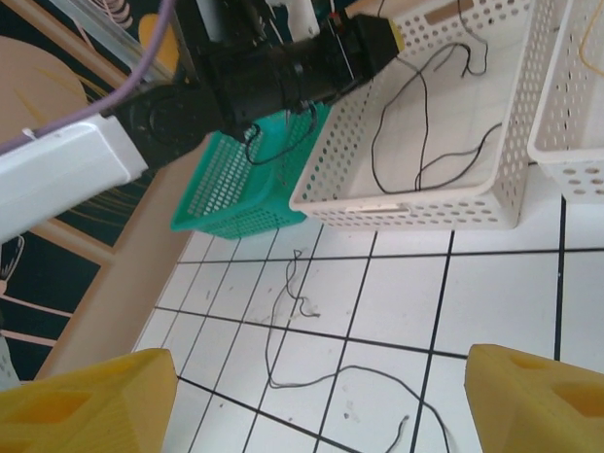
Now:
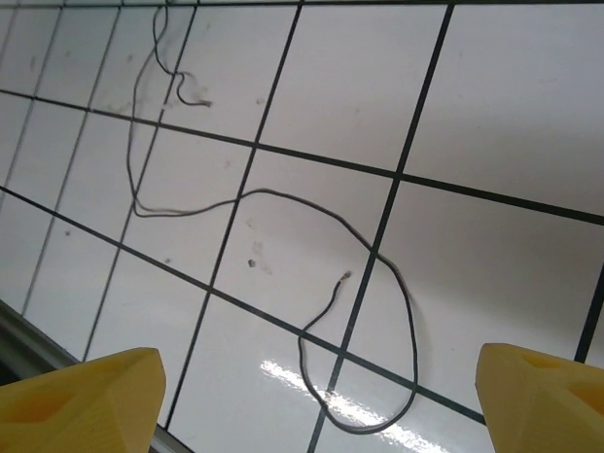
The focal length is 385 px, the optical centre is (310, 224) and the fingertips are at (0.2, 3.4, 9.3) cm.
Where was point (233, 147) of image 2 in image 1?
[333, 340]
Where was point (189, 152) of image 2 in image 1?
[305, 345]
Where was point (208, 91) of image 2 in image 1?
[317, 308]
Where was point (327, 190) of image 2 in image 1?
[390, 363]
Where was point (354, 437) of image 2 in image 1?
out of view
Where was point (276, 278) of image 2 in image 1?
[362, 424]
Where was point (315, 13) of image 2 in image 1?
[377, 262]
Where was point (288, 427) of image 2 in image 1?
out of view
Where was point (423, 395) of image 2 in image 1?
out of view
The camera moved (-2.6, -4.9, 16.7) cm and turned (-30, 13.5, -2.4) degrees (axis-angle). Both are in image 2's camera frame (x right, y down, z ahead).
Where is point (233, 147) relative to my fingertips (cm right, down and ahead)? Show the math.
In image 1: (333, 340)
Lens distortion: small, but the shift is too small to rely on once the turn is undone
Depth: about 26.3 cm
Right of the camera = (x - centre x) * depth / focal length = (233 - 310) * 26.3 / 385 = -5.3 cm
Down from the camera = (y - centre y) * depth / focal length = (147 - 224) * 26.3 / 385 = -5.3 cm
Offset = (right, down, depth) - fingertips = (-5.3, -5.3, 26.3) - (0.2, 3.4, 9.3) = (-5.5, -8.7, 17.0) cm
Would the fingertips close on that exact spot? no
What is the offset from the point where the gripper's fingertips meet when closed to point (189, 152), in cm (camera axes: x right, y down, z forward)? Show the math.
In image 1: (305, 345)
Lens distortion: small, but the shift is too small to rely on once the turn is undone
Depth: about 28.1 cm
Right of the camera = (x - centre x) * depth / focal length = (189 - 310) * 28.1 / 385 = -8.8 cm
Down from the camera = (y - centre y) * depth / focal length = (152 - 224) * 28.1 / 385 = -5.3 cm
Offset = (right, down, depth) - fingertips = (-8.8, -5.3, 28.1) - (0.2, 3.4, 9.3) = (-9.0, -8.7, 18.8) cm
Would the fingertips close on that exact spot? no
